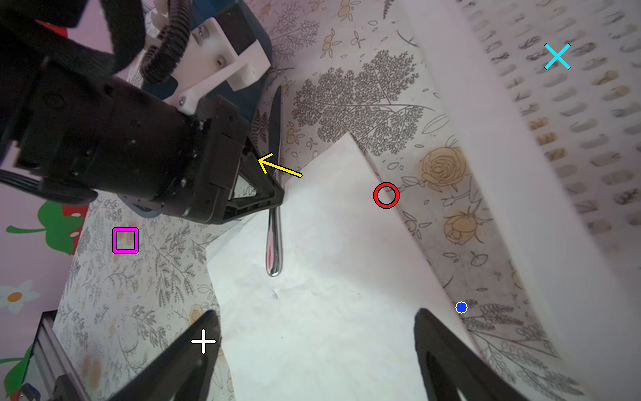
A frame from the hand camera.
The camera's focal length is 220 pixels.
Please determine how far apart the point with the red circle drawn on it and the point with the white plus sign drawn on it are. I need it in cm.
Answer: Just about 13.7 cm.
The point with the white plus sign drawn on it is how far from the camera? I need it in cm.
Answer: 8.2 cm from the camera.
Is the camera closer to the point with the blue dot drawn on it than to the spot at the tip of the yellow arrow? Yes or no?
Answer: Yes
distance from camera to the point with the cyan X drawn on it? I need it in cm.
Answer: Estimated at 13.0 cm.
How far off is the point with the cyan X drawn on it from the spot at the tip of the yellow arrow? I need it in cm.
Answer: Straight line: 19.8 cm.
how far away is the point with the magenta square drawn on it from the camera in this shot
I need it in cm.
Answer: 37.6 cm from the camera.
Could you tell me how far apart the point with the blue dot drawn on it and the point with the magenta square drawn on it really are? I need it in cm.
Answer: I get 47.4 cm.
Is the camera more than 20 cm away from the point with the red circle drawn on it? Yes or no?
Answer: No
